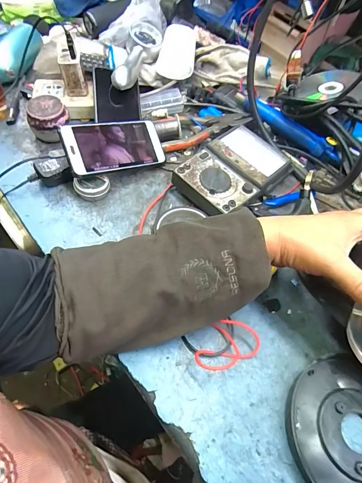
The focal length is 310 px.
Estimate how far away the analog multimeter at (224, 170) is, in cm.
48.6
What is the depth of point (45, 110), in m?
0.479
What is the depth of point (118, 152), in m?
0.470
